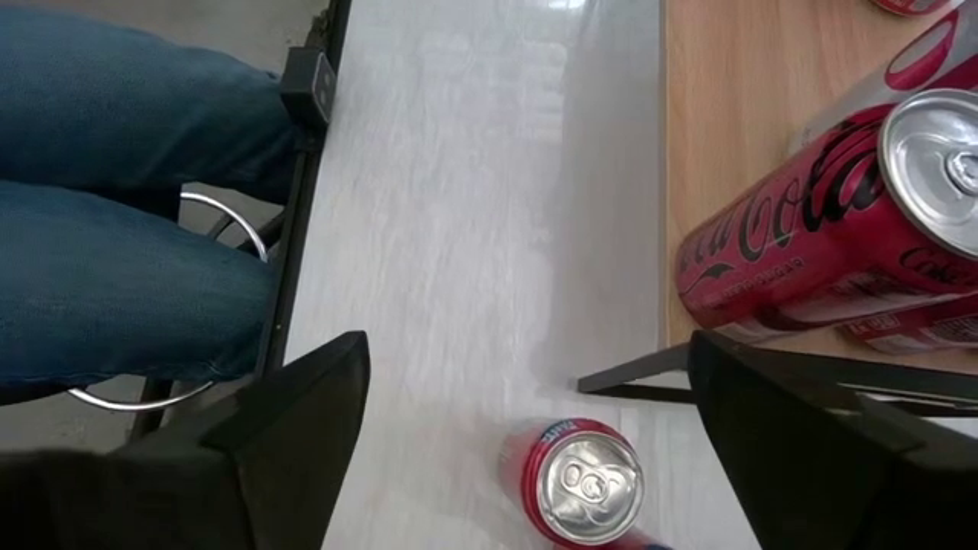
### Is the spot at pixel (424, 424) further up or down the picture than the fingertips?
The spot at pixel (424, 424) is further down in the picture.

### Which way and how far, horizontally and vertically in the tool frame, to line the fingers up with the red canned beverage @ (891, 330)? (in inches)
It's 6.7 inches to the right and 1.7 inches down in the gripper's frame.

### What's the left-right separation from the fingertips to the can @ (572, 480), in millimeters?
Estimate: 31 millimeters to the right.

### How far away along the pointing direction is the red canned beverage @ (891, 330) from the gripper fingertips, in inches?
Roughly 3.9 inches.

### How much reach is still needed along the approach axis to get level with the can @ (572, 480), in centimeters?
Around 9.6 centimeters to go.

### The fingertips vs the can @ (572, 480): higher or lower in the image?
The fingertips are higher in the image.

